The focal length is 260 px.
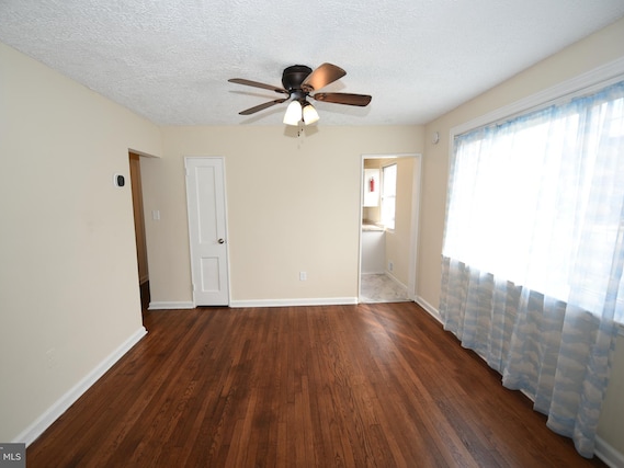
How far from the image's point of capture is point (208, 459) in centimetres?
151

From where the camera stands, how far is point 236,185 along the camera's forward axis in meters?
3.53

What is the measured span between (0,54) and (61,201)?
3.07 feet

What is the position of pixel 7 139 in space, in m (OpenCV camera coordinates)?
(-1.90, -0.59, 1.49)

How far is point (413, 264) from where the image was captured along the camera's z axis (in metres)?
3.92

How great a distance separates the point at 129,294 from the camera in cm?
270

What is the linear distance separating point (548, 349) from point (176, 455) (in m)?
2.58

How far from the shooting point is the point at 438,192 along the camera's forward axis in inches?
132

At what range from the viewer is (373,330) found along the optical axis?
3095 mm

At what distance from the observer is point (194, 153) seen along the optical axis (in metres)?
3.44

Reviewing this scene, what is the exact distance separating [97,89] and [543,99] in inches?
143

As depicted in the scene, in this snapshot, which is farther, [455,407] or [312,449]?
[455,407]

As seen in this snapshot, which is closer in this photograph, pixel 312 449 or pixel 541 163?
pixel 312 449

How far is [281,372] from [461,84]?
3061mm

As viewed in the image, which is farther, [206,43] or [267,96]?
[267,96]

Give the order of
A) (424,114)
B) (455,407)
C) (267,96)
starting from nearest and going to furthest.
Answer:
(455,407) → (267,96) → (424,114)

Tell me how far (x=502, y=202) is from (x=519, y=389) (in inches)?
60.9

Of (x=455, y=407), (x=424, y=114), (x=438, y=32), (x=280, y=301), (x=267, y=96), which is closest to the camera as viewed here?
(x=438, y=32)

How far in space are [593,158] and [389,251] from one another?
11.3 feet

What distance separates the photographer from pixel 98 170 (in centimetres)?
225

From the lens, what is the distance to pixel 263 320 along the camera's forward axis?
10.9ft

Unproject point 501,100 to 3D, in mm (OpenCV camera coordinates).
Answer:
(1658, -1176, 2328)

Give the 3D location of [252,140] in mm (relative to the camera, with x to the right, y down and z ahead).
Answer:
(-826, -1282, 3476)
